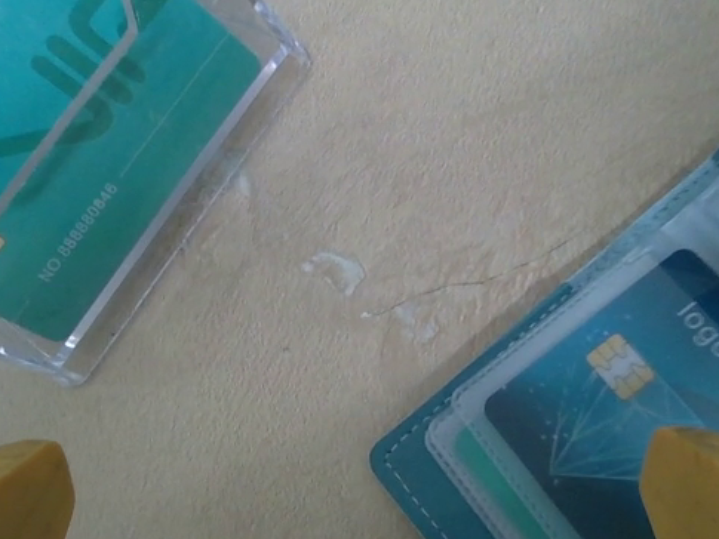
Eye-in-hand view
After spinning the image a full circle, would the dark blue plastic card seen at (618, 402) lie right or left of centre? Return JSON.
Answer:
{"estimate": "right"}
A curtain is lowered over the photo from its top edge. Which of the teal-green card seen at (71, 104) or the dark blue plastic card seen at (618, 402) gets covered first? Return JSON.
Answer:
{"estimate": "the teal-green card"}
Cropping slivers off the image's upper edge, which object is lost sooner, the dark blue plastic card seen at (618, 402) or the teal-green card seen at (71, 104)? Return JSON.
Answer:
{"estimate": "the teal-green card"}
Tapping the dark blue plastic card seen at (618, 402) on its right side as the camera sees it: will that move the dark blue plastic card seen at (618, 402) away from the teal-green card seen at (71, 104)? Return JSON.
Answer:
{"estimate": "no"}
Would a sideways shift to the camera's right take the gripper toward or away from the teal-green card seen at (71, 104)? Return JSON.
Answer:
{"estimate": "away from"}
